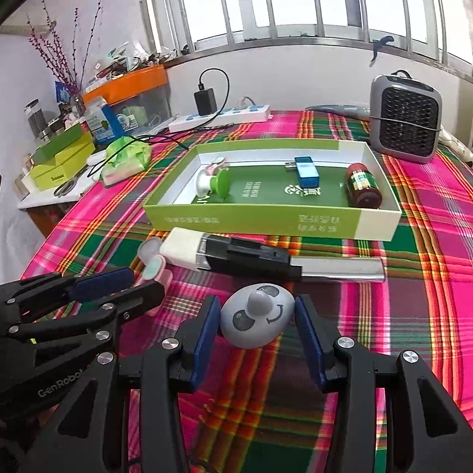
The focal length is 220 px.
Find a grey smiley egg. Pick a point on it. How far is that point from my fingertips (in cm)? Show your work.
Where the fingertips would meet: at (256, 306), depth: about 12.9 cm
Grey smiley egg: at (255, 317), depth: about 11.0 cm
Ahead = object depth - fingertip depth = 11.0 - 12.9 = -1.9 cm
Right of the fingertips: about -0.1 cm
Down from the fingertips: about 0.1 cm
Total distance = sqrt(ahead^2 + right^2 + down^2) = sqrt((-1.9)^2 + (-0.1)^2 + 0.1^2) = 1.9 cm
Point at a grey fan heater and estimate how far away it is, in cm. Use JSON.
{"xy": [404, 116], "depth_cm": 22.7}
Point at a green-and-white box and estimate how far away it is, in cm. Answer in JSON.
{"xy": [257, 220], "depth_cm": 18.9}
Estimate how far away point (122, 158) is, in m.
0.322
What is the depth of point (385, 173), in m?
0.257
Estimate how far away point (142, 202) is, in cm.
27.9
